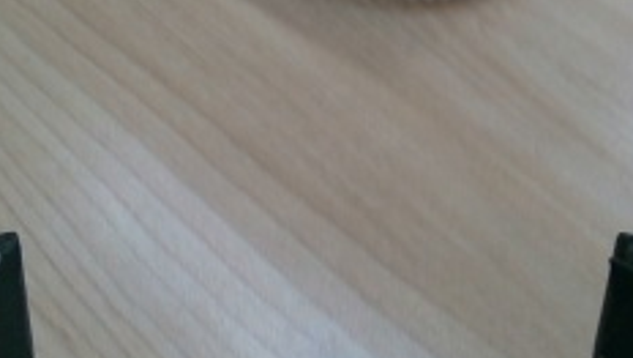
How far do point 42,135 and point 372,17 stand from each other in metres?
0.12

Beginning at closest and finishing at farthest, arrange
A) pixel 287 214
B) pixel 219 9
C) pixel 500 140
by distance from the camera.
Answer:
pixel 287 214 < pixel 500 140 < pixel 219 9

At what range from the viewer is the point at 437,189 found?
7.13 inches

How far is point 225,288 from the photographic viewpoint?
0.515 feet

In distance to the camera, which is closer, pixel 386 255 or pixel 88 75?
pixel 386 255

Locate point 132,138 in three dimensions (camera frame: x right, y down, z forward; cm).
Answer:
(-5.8, -1.3, 18.4)

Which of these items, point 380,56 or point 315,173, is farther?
point 380,56

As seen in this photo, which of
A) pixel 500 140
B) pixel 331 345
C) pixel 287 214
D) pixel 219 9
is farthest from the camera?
pixel 219 9

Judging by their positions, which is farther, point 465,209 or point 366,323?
point 465,209

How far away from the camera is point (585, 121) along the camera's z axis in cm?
20.1

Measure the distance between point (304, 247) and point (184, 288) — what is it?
0.115 feet

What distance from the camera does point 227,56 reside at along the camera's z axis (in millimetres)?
207

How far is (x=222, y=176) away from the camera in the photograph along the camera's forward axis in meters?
0.18

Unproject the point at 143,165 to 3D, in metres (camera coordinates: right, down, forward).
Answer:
(-0.053, -0.004, 0.178)

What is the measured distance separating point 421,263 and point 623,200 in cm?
6.6

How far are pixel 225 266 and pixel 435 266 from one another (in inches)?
2.27

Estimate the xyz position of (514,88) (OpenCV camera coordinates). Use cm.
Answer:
(6.5, -3.0, 20.8)

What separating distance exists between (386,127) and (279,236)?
0.05 meters

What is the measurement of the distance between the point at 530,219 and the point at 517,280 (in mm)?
21

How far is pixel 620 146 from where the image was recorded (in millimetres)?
196

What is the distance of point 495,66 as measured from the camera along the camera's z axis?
8.38 inches

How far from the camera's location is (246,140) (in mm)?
186

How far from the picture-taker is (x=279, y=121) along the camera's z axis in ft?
0.63
